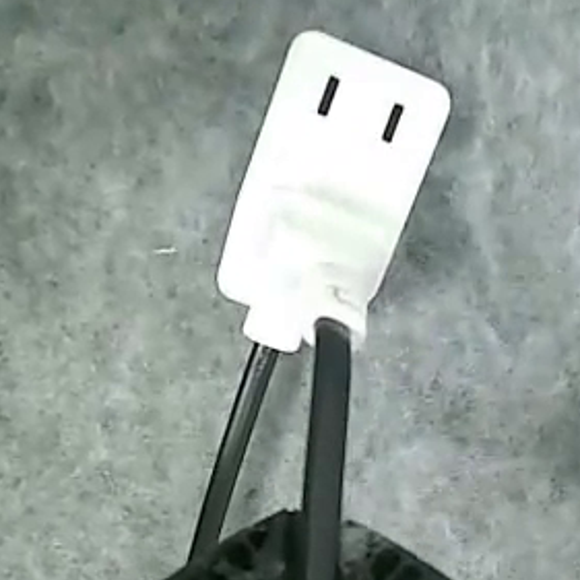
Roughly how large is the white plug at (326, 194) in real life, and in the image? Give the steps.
True size ~ 5.6 cm
Endpoints: (270, 345), (377, 59)
Size in pixels = sqrt((377 - 270)**2 + (345 - 59)**2) = 305 px
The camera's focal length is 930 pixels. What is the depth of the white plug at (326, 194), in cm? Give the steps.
Depth = focal length * true size / size in pixels = 930 * 5.6 / 305 = 17.1 cm
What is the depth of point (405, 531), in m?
0.217
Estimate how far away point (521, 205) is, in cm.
19.0
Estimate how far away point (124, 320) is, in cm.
19.5
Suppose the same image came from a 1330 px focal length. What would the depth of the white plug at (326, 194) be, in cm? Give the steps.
Depth = focal length * true size / size in pixels = 1330 * 5.6 / 305 = 24.4 cm
